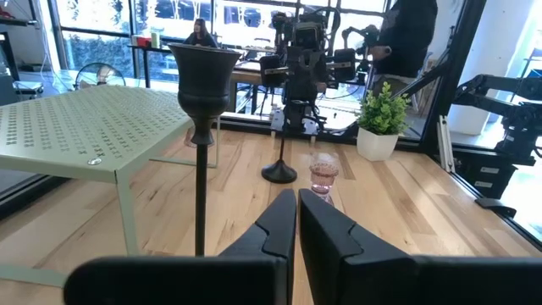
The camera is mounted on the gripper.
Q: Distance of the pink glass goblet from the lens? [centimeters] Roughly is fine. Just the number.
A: 36
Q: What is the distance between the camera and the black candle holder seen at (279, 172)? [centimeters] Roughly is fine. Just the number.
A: 53
